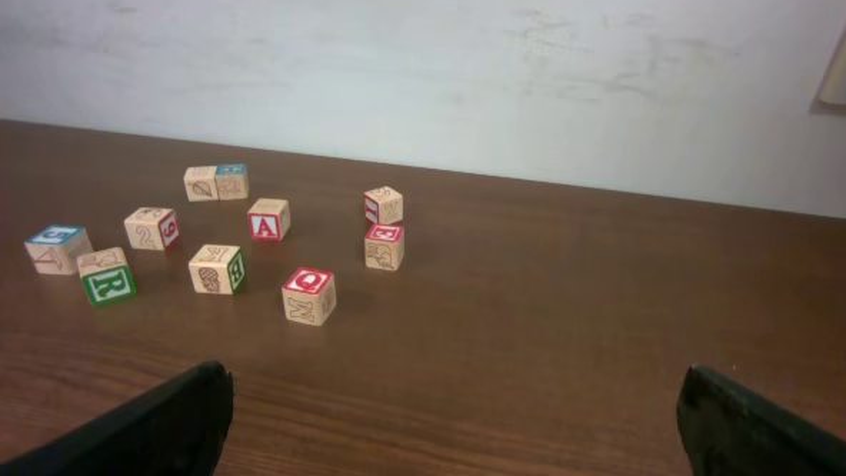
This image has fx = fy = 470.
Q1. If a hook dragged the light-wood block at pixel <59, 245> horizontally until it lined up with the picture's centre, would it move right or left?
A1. Right

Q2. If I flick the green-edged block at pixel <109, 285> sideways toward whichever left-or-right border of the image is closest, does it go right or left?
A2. Left

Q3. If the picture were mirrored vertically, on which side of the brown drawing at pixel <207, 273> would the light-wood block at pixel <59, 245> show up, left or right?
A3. Left

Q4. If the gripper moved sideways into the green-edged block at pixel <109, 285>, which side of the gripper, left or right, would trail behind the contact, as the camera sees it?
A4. Right

